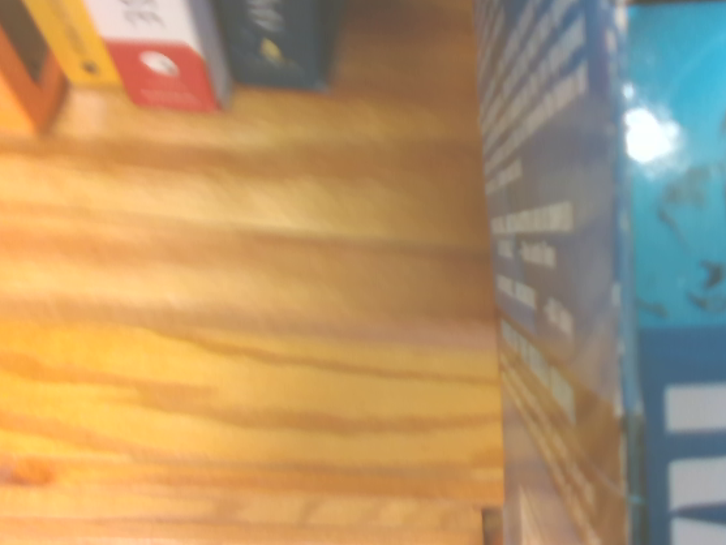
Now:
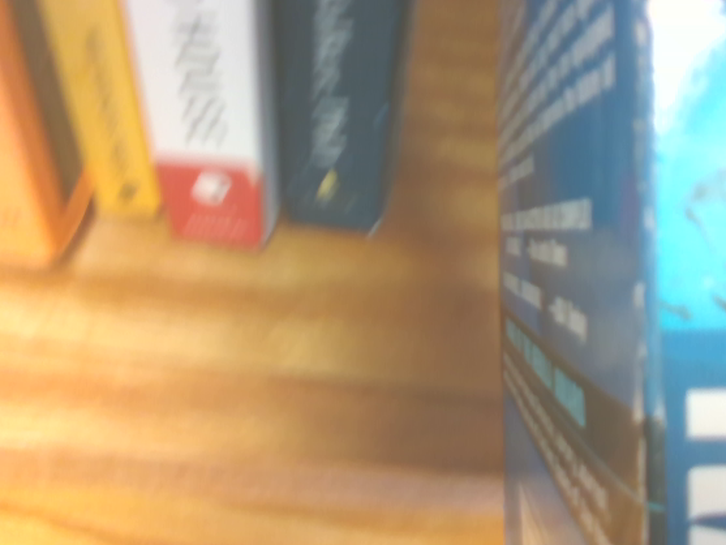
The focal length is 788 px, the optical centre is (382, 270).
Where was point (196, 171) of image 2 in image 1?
[140, 53]
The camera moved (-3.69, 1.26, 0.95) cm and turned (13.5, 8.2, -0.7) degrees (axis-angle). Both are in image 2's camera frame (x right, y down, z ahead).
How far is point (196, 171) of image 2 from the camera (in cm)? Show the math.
Match in image 1: (140, 53)
Lens distortion: small
With the camera's turn undone = (140, 53) rotated by (-13.5, -8.2, 0.7) degrees = (23, 234)
Parallax in x = 23 - 196 = -173 px
Pixels from centre = 23 - 382 = -359 px
Depth = (focal length × move right - pixels from centre × move ahead) / parallax = (788 × (-3.69) - (-359) × 0.95) / (-173) = (-2907.72 - (-341.05)) / (-173) = -2566.67 / (-173) = 14.8 cm
